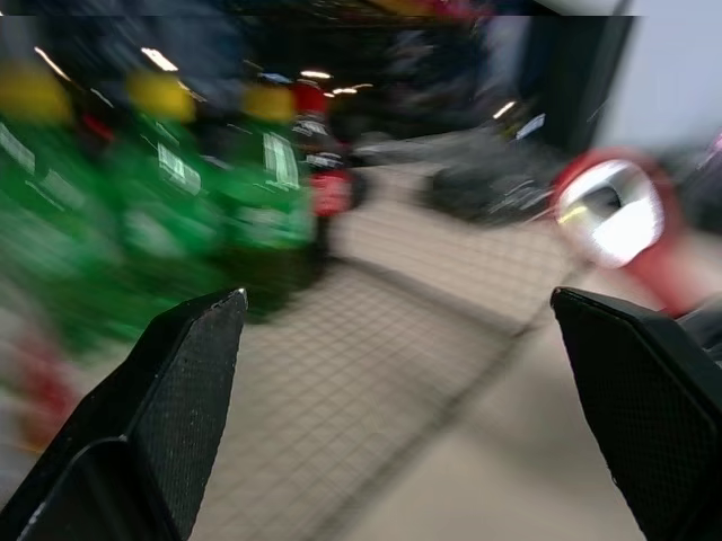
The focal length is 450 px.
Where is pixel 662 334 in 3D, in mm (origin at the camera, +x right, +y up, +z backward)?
(47, -10, -70)

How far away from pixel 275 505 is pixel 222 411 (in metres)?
0.128

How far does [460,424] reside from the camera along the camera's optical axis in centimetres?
24.4

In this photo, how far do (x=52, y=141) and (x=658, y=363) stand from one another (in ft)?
0.818

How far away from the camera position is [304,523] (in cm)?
18.4

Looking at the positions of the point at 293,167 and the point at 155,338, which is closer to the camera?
the point at 155,338

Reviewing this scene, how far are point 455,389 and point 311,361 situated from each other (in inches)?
3.58

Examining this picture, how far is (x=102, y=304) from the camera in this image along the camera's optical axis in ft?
0.783

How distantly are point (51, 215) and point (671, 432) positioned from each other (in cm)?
24.1

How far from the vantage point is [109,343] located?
0.253 meters

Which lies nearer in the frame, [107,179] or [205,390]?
[205,390]

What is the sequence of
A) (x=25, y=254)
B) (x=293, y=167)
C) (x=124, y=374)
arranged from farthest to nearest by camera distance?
(x=293, y=167)
(x=25, y=254)
(x=124, y=374)

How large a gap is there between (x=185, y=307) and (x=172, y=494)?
33 mm

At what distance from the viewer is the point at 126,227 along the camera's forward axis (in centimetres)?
23.6

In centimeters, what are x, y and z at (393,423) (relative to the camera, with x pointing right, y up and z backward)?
(1.6, -8.3, -24.1)

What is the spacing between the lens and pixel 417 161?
0.742m

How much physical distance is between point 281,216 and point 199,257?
5.5cm

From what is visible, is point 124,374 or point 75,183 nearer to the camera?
point 124,374

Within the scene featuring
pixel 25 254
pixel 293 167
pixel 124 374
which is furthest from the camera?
pixel 293 167

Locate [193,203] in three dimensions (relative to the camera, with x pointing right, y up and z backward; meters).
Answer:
(-0.095, 0.038, -0.249)

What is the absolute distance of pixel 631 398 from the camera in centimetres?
7.3

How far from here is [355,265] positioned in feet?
1.383

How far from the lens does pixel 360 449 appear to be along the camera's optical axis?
22.3 cm
